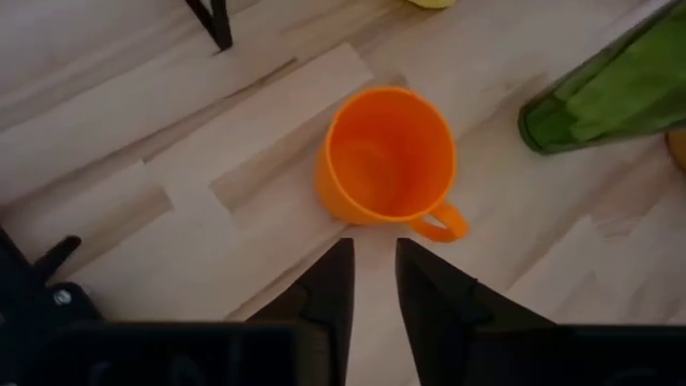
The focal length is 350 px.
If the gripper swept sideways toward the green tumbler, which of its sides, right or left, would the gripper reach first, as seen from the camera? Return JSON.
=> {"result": "left"}
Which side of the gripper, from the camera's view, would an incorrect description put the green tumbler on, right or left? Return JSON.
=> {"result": "left"}
